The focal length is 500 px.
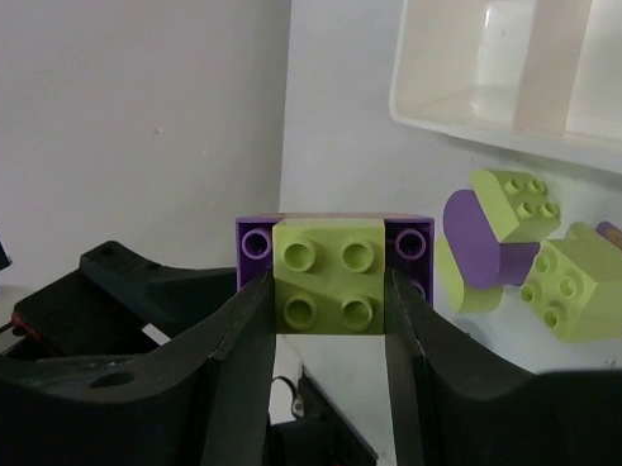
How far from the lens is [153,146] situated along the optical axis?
0.721 metres

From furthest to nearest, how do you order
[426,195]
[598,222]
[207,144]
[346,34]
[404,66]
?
[207,144], [346,34], [426,195], [404,66], [598,222]

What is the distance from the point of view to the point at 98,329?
264mm

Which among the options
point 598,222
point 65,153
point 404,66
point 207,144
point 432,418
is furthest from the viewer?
point 207,144

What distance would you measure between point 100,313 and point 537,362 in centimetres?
24.3

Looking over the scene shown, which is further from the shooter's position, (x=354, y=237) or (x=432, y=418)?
(x=354, y=237)

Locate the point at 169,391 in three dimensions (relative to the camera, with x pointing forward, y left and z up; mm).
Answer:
(64, 18, -20)

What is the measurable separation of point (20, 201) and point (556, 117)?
2.177ft

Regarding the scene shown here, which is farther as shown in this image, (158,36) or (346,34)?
(158,36)

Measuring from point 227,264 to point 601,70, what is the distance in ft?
2.097

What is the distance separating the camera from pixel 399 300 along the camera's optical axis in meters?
0.112

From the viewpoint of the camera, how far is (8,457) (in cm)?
3.9

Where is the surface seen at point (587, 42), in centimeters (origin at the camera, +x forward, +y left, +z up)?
(23.9, -14.0, 9.7)

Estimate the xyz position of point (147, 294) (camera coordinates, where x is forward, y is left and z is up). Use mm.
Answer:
(253, 80, -30)

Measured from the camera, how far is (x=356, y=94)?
0.495 m

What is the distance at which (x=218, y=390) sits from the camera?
0.265 ft

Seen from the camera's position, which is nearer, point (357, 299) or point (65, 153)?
point (357, 299)

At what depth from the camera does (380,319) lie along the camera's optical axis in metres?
0.142

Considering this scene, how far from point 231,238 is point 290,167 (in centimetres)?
17.6

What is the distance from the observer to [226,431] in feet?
0.283

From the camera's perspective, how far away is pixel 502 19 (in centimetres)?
29.9

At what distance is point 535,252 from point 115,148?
597 millimetres

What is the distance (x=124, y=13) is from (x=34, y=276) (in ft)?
1.229
